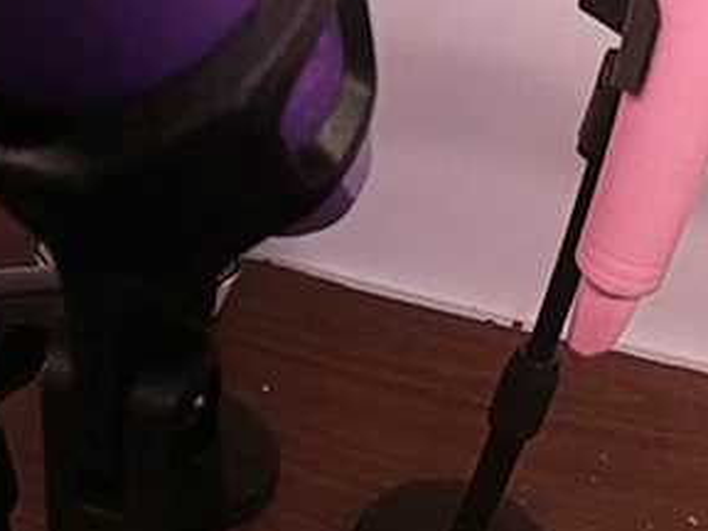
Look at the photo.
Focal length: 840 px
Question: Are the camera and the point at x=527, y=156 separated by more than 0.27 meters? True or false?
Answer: true

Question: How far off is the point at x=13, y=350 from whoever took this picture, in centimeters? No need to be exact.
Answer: 22

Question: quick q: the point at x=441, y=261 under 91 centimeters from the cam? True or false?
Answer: true

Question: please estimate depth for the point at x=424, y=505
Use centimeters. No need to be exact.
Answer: 44

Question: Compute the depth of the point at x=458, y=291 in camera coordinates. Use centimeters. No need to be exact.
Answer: 66

